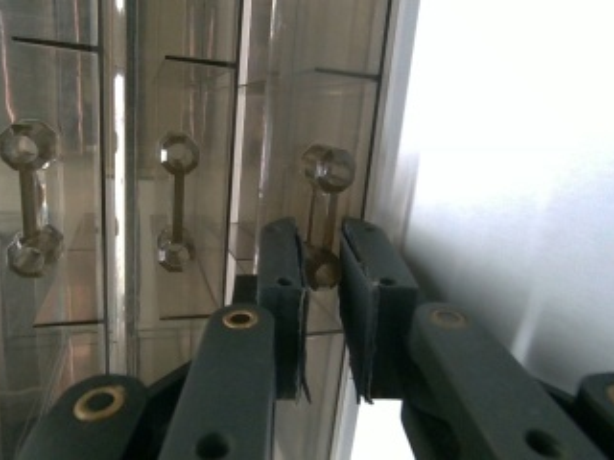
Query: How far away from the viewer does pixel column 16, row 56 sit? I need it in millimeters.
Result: It's 72 mm away.
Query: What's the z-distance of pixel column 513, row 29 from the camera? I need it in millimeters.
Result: Pixel column 513, row 29 sits about 77 mm away.
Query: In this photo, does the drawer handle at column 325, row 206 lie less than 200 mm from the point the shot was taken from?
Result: Yes
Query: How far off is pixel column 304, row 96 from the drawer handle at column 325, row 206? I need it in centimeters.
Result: approx 2.6 cm
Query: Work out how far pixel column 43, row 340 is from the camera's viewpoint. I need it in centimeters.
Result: Depth: 8.7 cm.
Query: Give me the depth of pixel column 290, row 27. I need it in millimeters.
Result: Somewhere near 90 mm.
